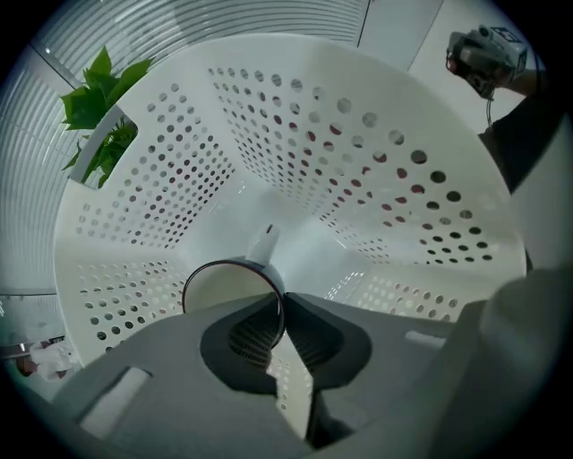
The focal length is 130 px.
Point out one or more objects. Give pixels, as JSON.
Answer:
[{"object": "cup", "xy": [232, 285]}]

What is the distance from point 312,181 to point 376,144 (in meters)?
0.087

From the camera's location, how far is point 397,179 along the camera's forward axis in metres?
0.075

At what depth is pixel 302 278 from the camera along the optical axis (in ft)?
0.763

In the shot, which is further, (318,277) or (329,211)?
(318,277)

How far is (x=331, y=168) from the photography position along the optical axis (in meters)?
0.113

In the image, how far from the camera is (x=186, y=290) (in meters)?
0.100

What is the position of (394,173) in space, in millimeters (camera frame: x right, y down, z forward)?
(73, -37, 74)

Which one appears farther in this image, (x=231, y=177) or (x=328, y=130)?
(x=231, y=177)

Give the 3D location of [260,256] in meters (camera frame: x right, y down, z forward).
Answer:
(-0.024, 0.026, 0.119)

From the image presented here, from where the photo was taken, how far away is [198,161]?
0.170 meters

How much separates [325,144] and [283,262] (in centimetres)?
19.6

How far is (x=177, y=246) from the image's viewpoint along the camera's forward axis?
0.231m

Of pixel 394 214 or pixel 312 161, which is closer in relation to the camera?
pixel 394 214

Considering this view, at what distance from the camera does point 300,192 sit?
19.3 cm

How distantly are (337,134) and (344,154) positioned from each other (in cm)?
1.7

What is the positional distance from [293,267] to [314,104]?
0.743ft

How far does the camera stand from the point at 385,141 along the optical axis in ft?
0.202
